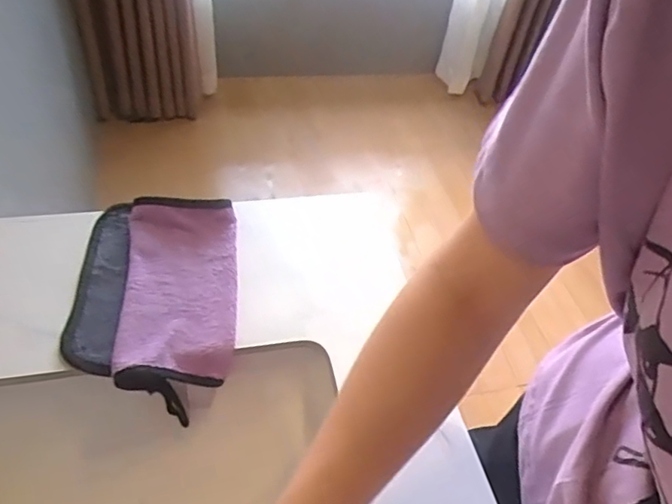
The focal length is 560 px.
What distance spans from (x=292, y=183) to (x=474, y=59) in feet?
2.920

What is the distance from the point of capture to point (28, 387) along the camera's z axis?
430 millimetres

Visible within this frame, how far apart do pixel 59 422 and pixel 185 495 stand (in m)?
0.120

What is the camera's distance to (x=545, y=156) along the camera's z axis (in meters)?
0.249

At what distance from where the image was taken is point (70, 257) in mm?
518

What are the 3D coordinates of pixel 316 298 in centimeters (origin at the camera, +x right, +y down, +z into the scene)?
(-7.0, 16.5, 198.9)

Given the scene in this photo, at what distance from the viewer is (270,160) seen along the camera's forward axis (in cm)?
215.7

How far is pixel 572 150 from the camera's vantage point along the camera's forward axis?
0.774 feet

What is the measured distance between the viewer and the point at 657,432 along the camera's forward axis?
0.239 meters

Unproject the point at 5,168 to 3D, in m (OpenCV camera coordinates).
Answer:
(-1.070, -0.269, 1.807)

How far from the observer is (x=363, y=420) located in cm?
30.8

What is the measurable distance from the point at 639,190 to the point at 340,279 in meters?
1.785

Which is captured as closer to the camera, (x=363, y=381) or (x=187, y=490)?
(x=363, y=381)

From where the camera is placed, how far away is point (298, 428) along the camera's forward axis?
485 mm

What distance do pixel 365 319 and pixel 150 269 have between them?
64.51 inches

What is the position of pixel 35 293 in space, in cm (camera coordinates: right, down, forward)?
(-26.3, 3.7, 48.9)

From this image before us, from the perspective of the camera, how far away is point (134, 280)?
19.04 inches

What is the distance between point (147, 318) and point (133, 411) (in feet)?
0.254

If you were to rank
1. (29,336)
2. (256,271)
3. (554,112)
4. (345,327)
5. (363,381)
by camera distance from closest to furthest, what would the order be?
(554,112) → (363,381) → (29,336) → (256,271) → (345,327)

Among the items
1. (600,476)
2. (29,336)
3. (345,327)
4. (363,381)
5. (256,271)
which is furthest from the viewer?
(345,327)

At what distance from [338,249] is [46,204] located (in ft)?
3.431

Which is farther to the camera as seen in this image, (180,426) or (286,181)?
(286,181)

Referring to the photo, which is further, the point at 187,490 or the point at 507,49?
the point at 507,49
